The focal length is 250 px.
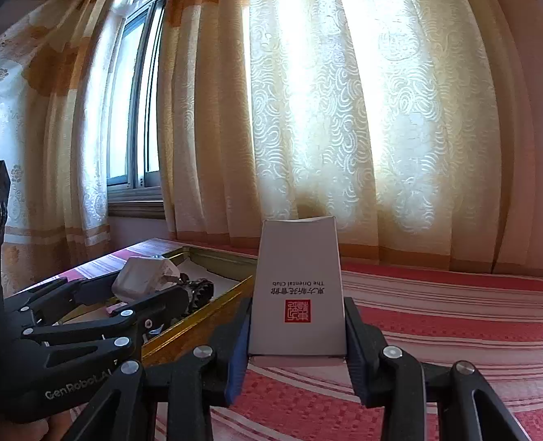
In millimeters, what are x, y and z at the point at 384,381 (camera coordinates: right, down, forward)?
(34, 50, 60)

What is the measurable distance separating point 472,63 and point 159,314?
58.5 centimetres

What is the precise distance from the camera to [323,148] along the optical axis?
47.6 centimetres

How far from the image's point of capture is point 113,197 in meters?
0.929

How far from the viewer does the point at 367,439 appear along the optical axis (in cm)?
12.2

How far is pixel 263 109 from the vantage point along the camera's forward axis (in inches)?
18.60

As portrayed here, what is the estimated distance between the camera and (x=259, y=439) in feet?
0.438

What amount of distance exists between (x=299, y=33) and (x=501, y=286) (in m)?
0.655

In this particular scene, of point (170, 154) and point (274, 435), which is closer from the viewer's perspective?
point (274, 435)

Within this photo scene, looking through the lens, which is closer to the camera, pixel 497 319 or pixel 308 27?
pixel 497 319

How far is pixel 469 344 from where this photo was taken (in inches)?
7.75

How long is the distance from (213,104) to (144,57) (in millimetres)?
661

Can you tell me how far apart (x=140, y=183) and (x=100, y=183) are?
0.588 ft

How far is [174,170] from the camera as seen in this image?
63.7 centimetres

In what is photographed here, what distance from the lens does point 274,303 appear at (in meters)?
0.104

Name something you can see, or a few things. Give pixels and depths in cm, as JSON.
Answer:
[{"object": "white box", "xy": [299, 289], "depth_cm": 10.7}, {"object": "striped cloth", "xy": [476, 325], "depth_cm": 22.4}]

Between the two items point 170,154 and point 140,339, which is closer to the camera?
point 140,339

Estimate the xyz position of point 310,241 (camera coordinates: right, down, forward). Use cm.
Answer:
(1.9, 1.1, 12.4)
